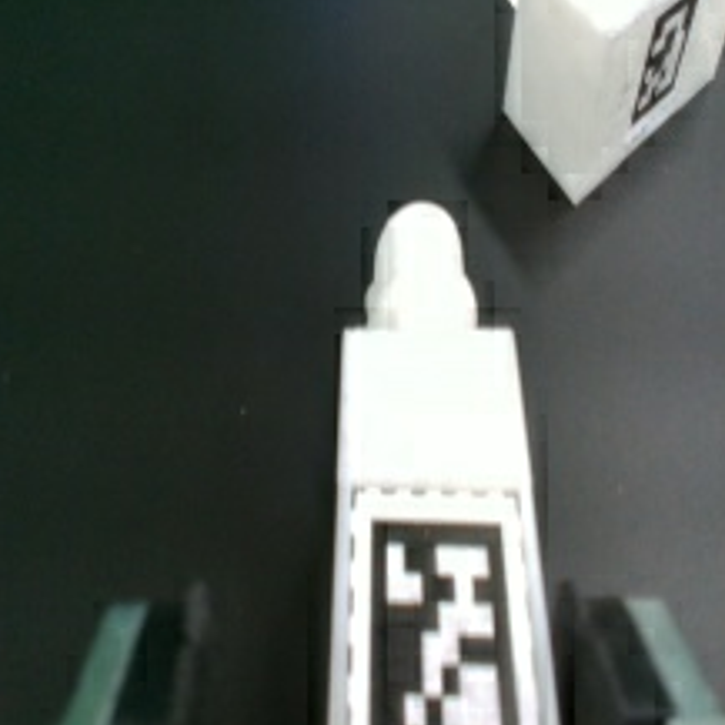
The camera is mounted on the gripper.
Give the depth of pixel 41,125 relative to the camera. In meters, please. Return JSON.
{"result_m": 0.175}
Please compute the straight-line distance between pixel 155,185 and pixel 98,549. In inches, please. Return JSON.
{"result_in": 2.7}
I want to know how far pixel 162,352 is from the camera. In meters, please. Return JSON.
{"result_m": 0.136}
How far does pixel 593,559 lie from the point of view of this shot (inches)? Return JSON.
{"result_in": 4.3}
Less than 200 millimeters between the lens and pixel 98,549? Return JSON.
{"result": true}
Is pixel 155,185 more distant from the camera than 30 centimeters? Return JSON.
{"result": false}
